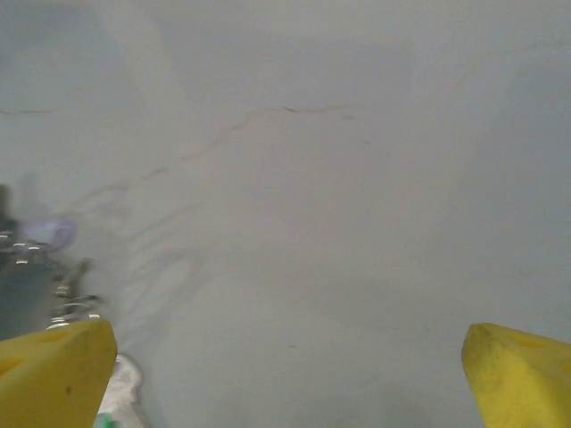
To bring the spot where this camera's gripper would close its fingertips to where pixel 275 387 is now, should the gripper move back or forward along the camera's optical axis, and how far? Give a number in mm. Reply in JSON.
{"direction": "forward", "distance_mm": 61}

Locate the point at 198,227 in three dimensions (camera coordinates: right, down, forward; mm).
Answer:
(-49, 8, 202)

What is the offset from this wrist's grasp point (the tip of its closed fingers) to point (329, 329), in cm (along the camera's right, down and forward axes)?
(2.0, 2.1, 7.2)

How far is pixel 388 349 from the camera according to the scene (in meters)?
0.16

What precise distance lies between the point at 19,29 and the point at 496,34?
0.43 metres

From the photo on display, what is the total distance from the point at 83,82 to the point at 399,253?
0.28m

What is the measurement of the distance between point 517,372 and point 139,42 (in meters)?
0.35

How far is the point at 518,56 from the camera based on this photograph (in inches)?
9.92

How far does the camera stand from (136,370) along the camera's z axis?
164 mm

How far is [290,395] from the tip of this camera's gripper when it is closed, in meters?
0.07

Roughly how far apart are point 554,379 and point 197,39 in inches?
12.70

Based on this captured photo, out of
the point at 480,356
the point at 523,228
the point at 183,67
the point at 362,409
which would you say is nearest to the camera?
the point at 480,356

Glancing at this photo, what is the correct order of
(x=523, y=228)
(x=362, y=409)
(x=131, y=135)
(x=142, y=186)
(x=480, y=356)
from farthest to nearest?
1. (x=131, y=135)
2. (x=142, y=186)
3. (x=523, y=228)
4. (x=362, y=409)
5. (x=480, y=356)

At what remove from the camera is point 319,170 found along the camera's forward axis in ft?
0.71

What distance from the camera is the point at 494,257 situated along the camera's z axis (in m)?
0.18

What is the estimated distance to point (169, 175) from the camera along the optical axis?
0.22m

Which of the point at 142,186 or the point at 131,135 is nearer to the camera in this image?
the point at 142,186

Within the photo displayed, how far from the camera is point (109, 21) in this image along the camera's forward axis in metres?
0.33

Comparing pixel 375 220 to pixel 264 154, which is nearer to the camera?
pixel 375 220

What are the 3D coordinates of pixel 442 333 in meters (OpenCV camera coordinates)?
(0.073, 0.055, 0.160)

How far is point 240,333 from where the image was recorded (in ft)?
0.55

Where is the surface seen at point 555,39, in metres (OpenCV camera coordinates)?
(0.201, -0.129, 0.258)

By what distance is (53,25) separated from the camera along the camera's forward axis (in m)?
0.34

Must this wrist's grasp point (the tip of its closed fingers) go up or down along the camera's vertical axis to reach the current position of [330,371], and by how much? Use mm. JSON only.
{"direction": "down", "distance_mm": 37}

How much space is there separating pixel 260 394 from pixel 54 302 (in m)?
0.12
